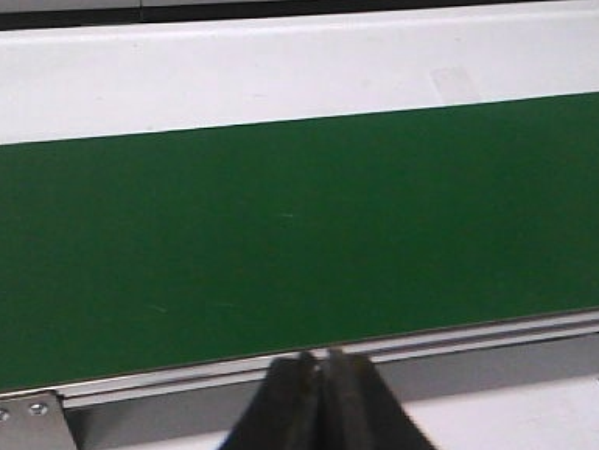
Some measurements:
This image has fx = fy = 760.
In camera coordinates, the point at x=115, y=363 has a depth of thirty-three centimetres.
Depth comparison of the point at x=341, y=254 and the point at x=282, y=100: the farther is the point at x=282, y=100.
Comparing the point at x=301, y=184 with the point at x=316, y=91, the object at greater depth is the point at x=316, y=91.
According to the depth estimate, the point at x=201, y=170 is forty-one centimetres from the camera.
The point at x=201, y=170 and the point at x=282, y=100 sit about sixteen centimetres from each other.
